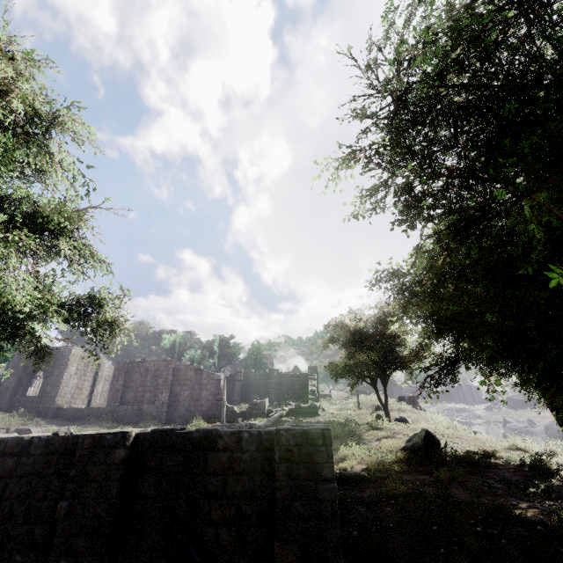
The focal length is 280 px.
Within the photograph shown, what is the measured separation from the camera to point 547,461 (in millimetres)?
10773

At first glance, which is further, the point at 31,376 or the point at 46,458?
the point at 31,376

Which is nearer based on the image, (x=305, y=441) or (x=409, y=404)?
(x=305, y=441)

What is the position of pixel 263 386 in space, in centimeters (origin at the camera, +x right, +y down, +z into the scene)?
(-227, 1325, 3547)

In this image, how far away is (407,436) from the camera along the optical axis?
1634 cm

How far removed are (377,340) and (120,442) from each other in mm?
20788

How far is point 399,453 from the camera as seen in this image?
12.3 m

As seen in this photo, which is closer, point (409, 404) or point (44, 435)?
point (44, 435)

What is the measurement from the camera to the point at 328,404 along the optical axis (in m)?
38.7

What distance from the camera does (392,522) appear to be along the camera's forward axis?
788 centimetres

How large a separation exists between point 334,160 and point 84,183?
4913 mm

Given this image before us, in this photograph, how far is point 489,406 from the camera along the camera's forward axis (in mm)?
64438

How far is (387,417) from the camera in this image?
63.1ft

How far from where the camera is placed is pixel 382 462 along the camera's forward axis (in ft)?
38.2

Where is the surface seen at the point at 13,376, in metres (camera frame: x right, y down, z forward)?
(-26.85, 9.48, 28.22)

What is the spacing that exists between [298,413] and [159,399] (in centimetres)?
1320

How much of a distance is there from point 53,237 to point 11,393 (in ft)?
105

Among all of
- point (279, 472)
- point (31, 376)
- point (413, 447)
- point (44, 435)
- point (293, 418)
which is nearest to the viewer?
point (279, 472)

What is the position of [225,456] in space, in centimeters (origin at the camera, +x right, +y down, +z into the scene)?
(-135, 421, 679)

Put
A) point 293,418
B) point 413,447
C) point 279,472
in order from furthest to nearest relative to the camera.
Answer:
point 293,418 > point 413,447 > point 279,472

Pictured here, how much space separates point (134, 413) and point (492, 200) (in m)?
31.9

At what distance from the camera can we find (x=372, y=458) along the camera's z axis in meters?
12.8

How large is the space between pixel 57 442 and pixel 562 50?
1125 centimetres
